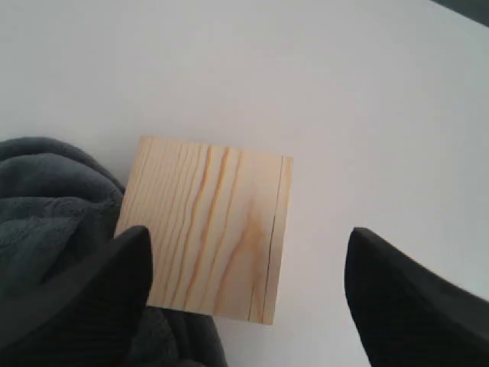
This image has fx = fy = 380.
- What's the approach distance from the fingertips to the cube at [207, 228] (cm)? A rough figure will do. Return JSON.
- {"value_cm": 4}
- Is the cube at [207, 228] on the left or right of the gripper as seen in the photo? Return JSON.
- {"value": "left"}
